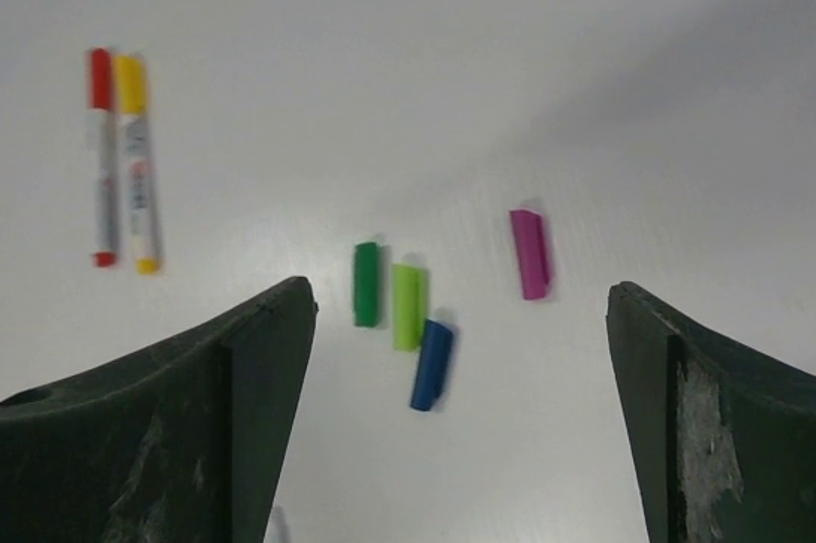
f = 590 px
Reading this image like a line of English text, which would you reach first, the green cap at (409, 281) or the red cap at (101, 65)? the red cap
Which side of the green cap at (409, 281), left or right in the image, would need padding to protect it from a sideways knock against the red cap at (101, 65)? left
Suppose the photo fades out column by column, beginning on the left. Is the yellow cap at (131, 69) gone before the middle of the picture? yes
